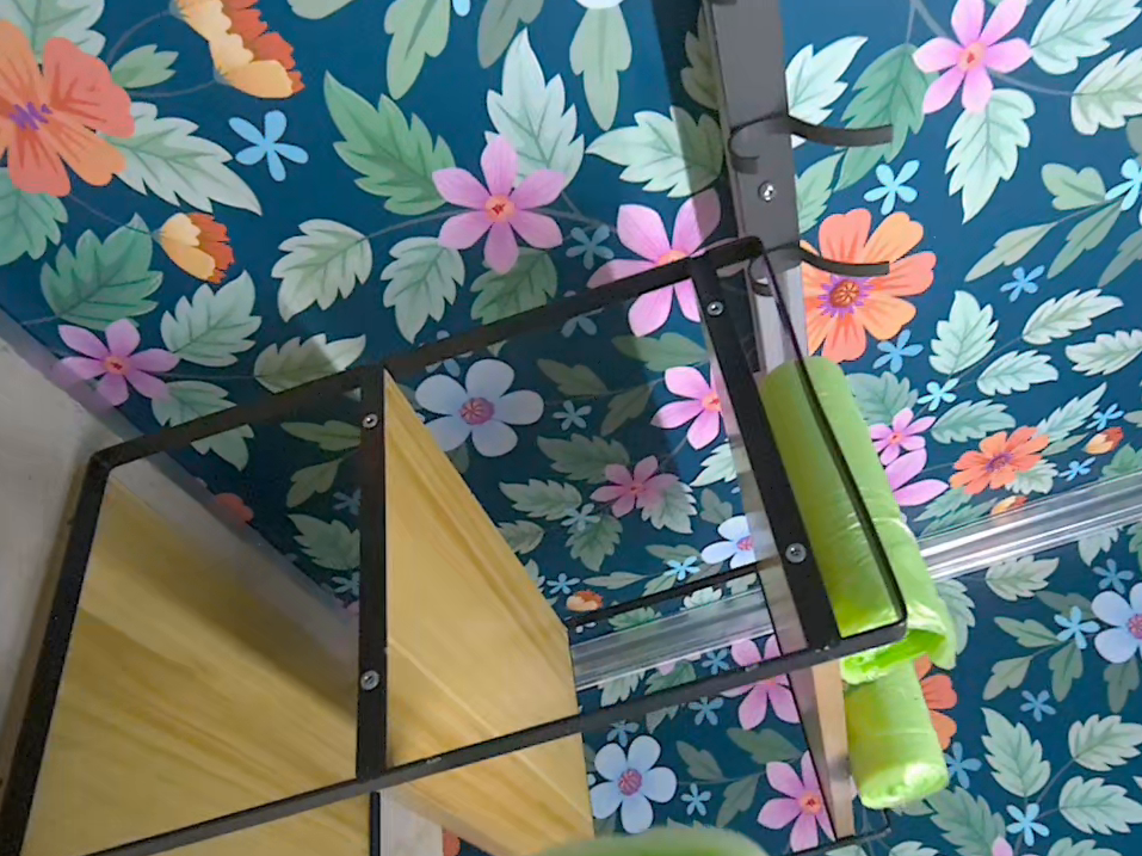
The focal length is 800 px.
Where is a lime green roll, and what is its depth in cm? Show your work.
Location: (894, 738)
Endpoints: (850, 752), (933, 725)
Apparent size = sqrt((933 - 850)^2 + (752 - 725)^2) = 87 px
Real size: about 4.0 cm
Depth = focal length * real size / apparent size = 800 * 4.0 / 87 = 36.8 cm
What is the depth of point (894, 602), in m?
0.29
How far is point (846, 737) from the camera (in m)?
0.38
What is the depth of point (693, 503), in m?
0.71
